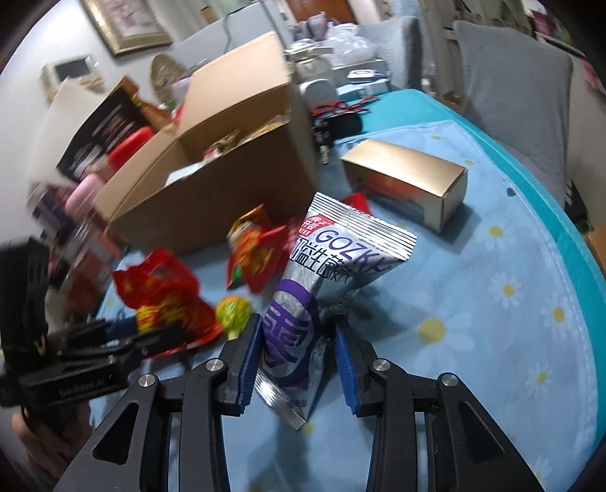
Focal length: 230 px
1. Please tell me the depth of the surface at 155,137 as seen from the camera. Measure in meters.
~0.304 m
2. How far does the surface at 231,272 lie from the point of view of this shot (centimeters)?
~19.2 cm
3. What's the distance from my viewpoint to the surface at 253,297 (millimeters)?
~175 mm
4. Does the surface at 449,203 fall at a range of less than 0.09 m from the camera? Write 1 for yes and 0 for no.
0
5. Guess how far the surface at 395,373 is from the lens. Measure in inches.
~2.7 in
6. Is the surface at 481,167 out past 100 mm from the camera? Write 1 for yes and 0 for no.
1
